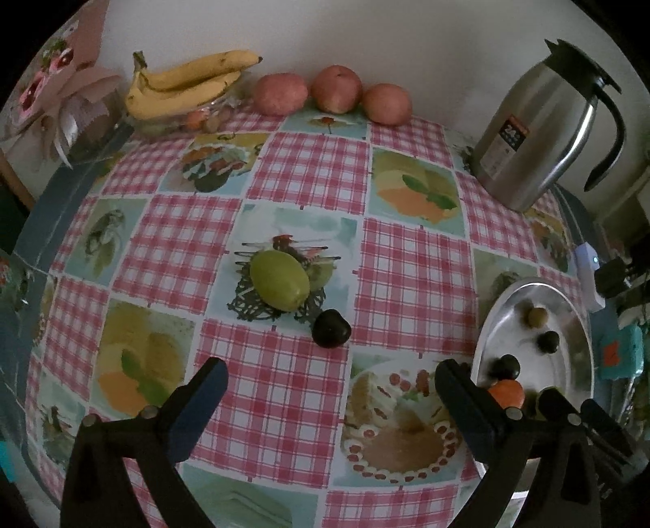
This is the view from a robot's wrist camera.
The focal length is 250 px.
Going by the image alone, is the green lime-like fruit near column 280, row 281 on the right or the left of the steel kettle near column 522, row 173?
left
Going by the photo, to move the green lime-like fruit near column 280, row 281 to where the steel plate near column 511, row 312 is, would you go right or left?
right
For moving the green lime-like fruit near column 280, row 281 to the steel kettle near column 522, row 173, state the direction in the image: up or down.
up
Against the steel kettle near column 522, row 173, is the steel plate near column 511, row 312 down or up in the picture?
down
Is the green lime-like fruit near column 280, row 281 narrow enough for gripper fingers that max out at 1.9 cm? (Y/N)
N
